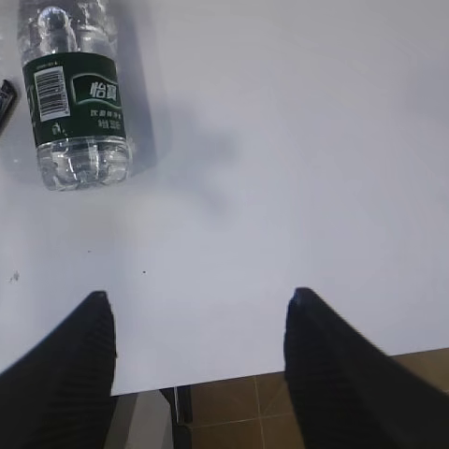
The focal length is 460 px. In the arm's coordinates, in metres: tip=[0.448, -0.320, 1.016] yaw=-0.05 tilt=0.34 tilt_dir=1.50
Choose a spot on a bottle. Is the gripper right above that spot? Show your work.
Bottle: pixel (65, 36)
Spot straight below the gripper: (189, 215)
Error right in the image ~ -0.077 m
Error up in the image ~ 0.118 m
Image right, in the arm's axes = (cos(yaw), sin(yaw)) = (cos(-0.05), sin(-0.05)) = (0.999, -0.050)
Image up, in the arm's axes = (-sin(yaw), cos(yaw)) = (0.050, 0.999)
Move = error right * image right + error up * image up = -0.077 * (0.999, -0.050) + 0.118 * (0.050, 0.999) = (-0.071, 0.122) m
Goal = tip + move = (0.448, -0.320) + (-0.071, 0.122) = (0.377, -0.198) m
Length of the move = sqrt((-0.071)**2 + 0.122**2) = 0.141 m
Lined up (within 0.02 m)? 0.141 >= 0.02, so no
